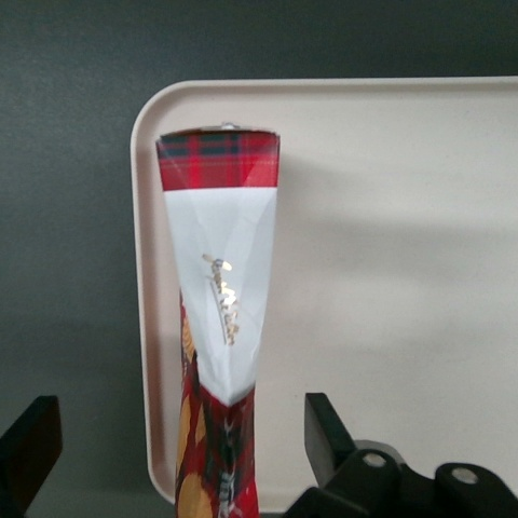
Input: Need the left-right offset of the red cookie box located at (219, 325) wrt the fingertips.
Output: Right 1.5 cm
